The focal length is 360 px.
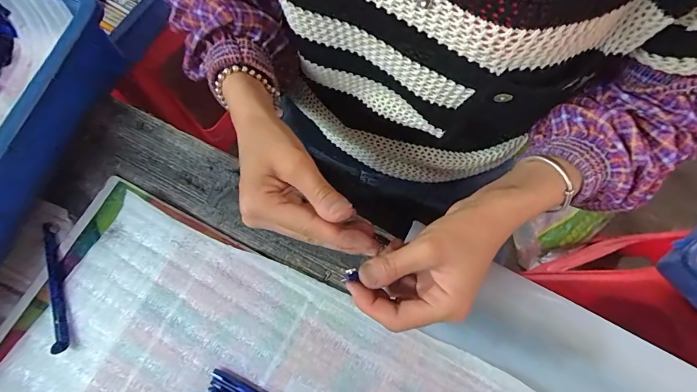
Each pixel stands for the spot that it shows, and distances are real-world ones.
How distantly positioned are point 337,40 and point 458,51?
10.3 centimetres

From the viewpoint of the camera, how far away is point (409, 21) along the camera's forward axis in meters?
0.237

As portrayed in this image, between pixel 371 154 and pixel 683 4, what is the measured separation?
26.5cm

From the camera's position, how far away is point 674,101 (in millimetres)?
266

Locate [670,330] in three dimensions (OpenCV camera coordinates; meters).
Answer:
(0.410, 0.171, 0.460)

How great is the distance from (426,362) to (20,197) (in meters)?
0.392

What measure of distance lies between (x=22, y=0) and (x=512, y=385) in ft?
1.877

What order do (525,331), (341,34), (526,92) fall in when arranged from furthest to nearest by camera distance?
(526,92) > (525,331) > (341,34)

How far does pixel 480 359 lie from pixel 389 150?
214 millimetres

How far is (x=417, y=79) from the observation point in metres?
0.280

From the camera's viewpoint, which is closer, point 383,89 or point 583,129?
point 583,129

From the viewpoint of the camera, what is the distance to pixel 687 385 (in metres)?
0.311

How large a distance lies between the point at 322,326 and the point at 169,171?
218 mm

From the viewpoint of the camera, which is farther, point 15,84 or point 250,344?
point 15,84

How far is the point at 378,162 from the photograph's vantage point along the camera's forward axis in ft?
1.336

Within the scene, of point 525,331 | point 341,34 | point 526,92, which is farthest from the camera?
point 526,92

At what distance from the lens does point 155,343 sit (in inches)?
12.69

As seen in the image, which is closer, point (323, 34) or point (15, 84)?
point (323, 34)

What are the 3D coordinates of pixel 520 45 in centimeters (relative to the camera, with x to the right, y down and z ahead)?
(10.0, -8.7, 21.0)

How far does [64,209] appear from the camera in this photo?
35.2cm

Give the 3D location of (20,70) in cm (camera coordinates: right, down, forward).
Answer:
(-35.1, -13.4, 38.7)

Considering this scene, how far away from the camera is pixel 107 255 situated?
0.341 m

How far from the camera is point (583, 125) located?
0.936ft
